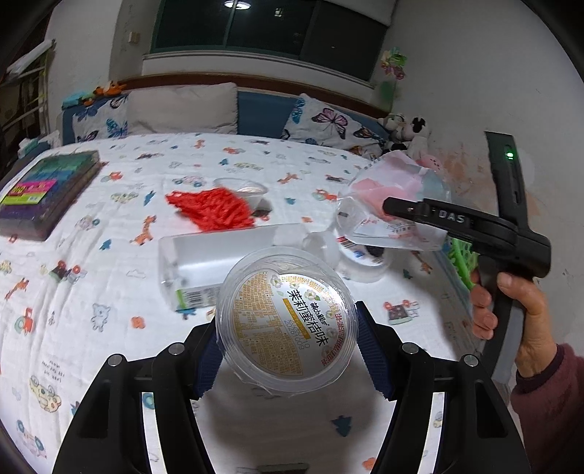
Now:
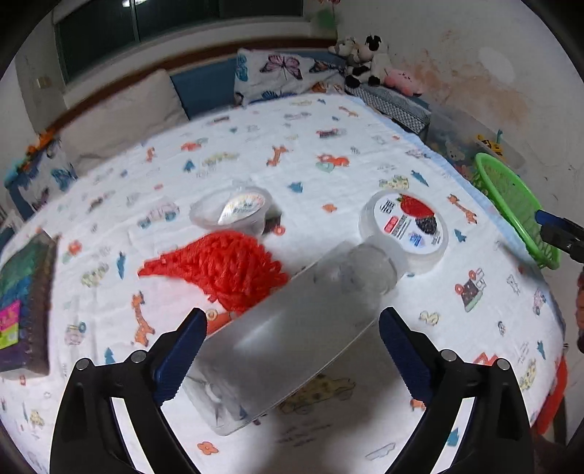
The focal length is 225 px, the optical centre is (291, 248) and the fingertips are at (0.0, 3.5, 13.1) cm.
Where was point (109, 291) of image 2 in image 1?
[131, 209]
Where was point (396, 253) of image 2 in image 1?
[333, 249]
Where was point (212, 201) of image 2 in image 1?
[229, 183]
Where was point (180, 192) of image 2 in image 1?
[211, 174]
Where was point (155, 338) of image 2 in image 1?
[150, 242]
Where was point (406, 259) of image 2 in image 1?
[342, 259]
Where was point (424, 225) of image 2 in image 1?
[372, 249]
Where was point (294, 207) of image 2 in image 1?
[282, 210]
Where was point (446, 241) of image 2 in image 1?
[386, 266]
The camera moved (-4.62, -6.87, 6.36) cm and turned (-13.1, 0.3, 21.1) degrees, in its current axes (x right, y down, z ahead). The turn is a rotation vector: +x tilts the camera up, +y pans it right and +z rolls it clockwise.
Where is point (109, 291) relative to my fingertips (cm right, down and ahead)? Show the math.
In image 1: (131, 209)
Lens distortion: too large to triangulate
Depth by eye ≈ 16.7 cm
Right of the camera ≈ -18.1 cm
Down from the camera ≈ 4.3 cm
Offset = (right, down, depth) - fingertips = (-18.1, 4.3, 16.7) - (0.0, 3.5, 13.1) = (-18.1, 0.8, 3.6) cm
Between the fingers? no
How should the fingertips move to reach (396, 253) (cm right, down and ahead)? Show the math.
In image 1: (333, 249)
Lens distortion: too large to triangulate
Depth by eye ≈ 16.6 cm
Right of the camera ≈ 8.4 cm
Down from the camera ≈ 0.4 cm
Offset = (right, down, depth) - fingertips = (8.4, 0.4, 16.6) - (0.0, 3.5, 13.1) = (8.4, -3.1, 3.5) cm
Between the fingers? no
